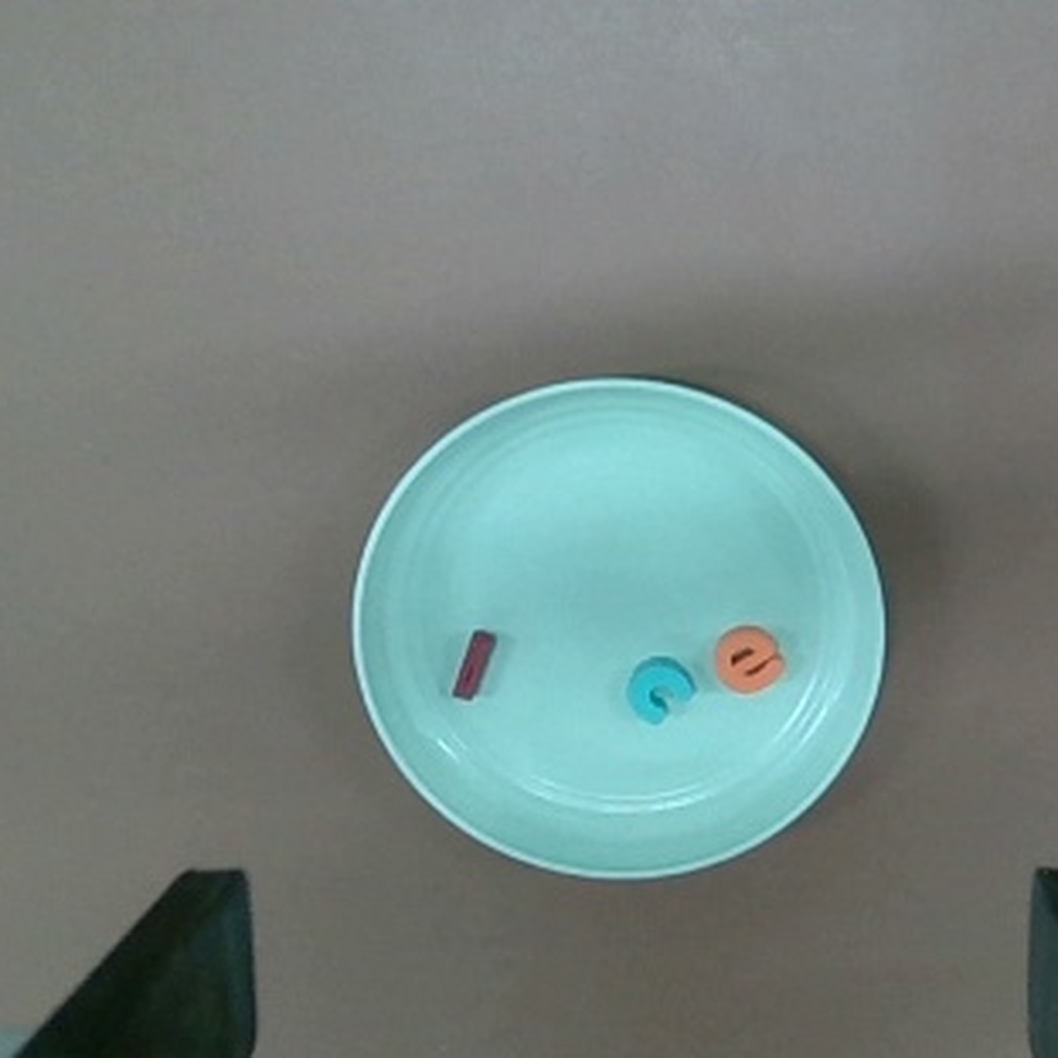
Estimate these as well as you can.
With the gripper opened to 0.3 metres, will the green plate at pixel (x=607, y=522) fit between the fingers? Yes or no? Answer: Yes.
